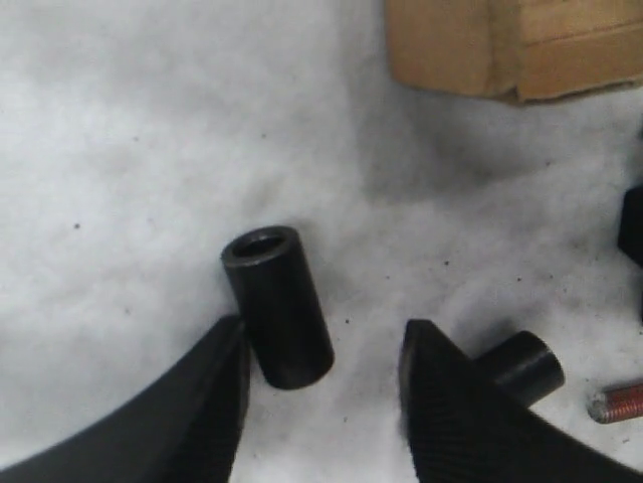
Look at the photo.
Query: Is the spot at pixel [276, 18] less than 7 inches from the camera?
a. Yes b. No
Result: a. Yes
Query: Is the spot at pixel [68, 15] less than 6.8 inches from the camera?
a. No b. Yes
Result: b. Yes
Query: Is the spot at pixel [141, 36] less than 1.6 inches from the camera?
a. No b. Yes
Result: a. No
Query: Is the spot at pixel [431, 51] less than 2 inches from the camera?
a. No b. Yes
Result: a. No
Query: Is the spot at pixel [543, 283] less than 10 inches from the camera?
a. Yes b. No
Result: a. Yes
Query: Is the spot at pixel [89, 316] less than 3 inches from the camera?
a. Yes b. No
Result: b. No
